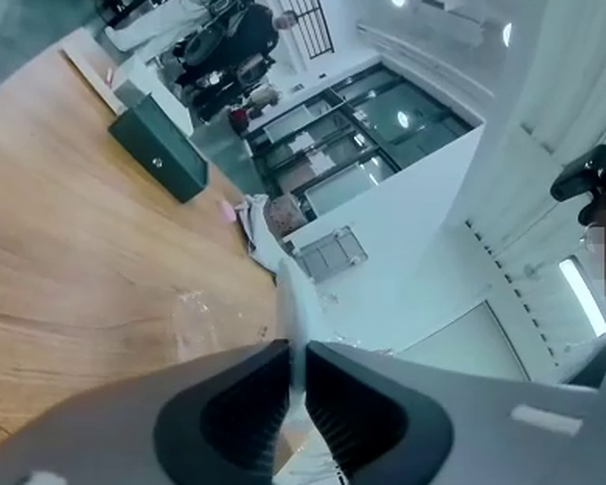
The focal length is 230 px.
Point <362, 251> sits 11.1 ft from the camera.
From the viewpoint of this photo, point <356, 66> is 16.2 ft away.
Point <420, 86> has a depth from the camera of 14.7 ft.
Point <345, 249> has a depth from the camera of 11.4 ft.
